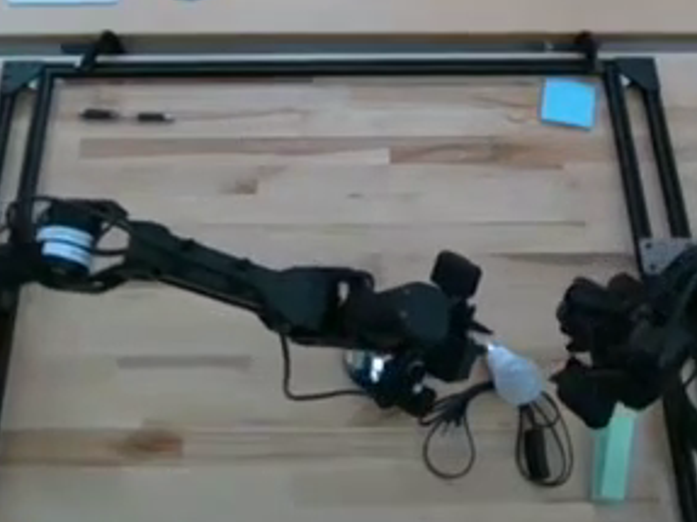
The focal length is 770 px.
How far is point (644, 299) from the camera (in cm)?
88.2
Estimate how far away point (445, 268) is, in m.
0.871
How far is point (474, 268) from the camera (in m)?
0.856
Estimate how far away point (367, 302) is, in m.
0.779
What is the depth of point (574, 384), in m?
0.799
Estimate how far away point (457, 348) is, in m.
0.808
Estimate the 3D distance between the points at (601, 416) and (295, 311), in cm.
33.2
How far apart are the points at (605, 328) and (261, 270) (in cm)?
36.5
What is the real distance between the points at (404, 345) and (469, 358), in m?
0.071
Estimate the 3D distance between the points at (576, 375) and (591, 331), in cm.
4.8
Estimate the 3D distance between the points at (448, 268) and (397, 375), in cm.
14.5
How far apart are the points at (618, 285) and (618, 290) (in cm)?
0.7
